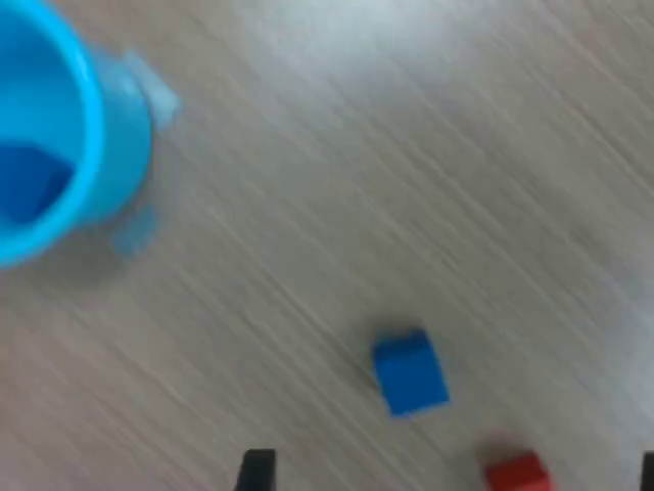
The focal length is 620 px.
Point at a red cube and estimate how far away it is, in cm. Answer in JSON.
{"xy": [515, 474], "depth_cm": 27.0}
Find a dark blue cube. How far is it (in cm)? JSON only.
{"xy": [29, 183], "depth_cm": 24.6}
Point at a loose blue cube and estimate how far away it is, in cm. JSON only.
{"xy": [408, 372], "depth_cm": 25.4}
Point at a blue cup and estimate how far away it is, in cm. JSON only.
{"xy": [60, 143], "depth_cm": 26.9}
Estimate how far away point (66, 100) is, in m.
0.266
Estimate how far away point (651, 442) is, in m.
0.280
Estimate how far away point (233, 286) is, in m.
0.280
